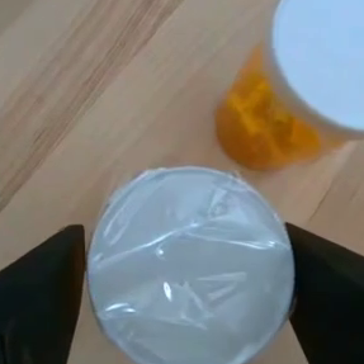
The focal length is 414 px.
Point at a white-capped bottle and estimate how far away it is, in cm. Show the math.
Location: (192, 269)
Edge pixels: (88, 272), (293, 272)
Apparent size = 293 - 88 = 205 px
True size: about 4.6 cm
Depth = focal length * true size / apparent size = 414 * 4.6 / 205 = 9.3 cm
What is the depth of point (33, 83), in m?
0.156
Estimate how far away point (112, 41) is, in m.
0.163
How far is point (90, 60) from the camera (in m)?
0.161
